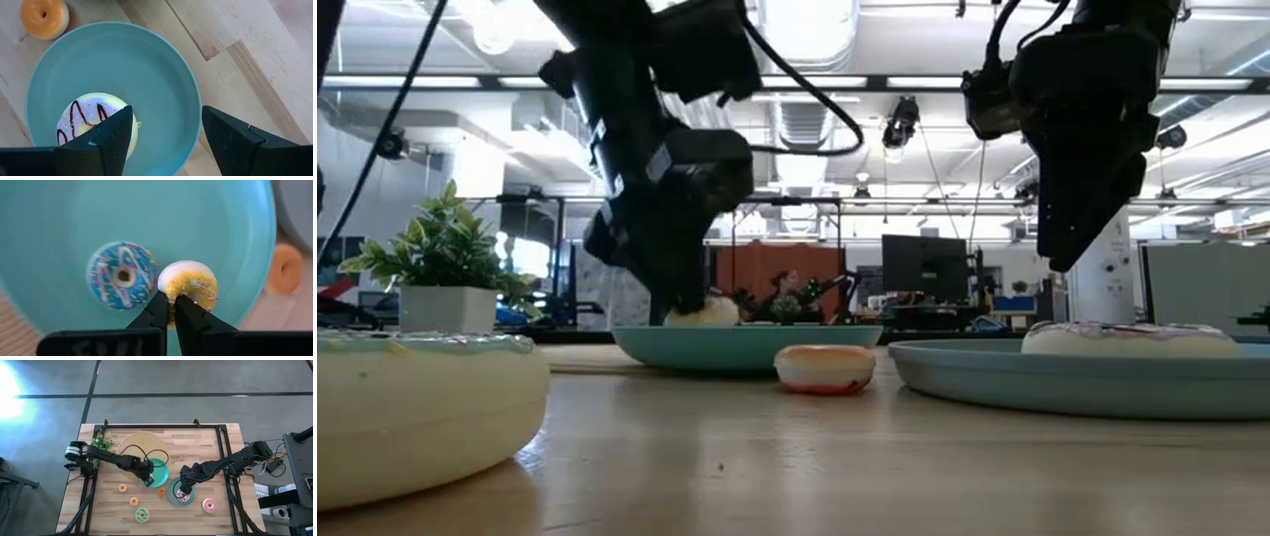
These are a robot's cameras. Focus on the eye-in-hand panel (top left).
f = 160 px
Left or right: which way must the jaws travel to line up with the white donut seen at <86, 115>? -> Left.
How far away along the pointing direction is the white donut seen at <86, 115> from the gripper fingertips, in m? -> 0.040 m.
